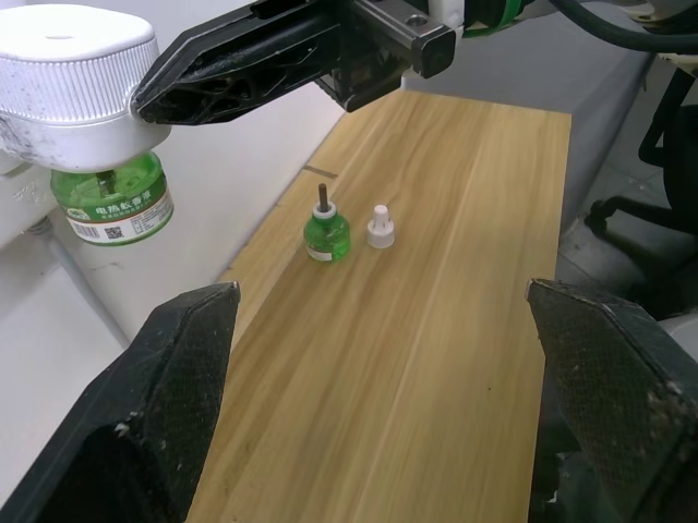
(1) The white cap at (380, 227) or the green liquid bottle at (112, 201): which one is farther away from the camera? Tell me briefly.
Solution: The white cap is further.
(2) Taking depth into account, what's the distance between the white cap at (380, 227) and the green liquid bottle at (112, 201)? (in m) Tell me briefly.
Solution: Looks like 0.273 m.
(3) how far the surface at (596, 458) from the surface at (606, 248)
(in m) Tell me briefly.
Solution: approx 1.249 m
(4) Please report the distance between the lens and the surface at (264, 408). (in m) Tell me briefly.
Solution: I'd estimate 0.323 m.
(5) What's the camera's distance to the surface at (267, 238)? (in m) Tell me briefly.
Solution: Its depth is about 0.439 m.
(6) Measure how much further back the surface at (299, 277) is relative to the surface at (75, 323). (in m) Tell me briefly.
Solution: 0.157 m behind.
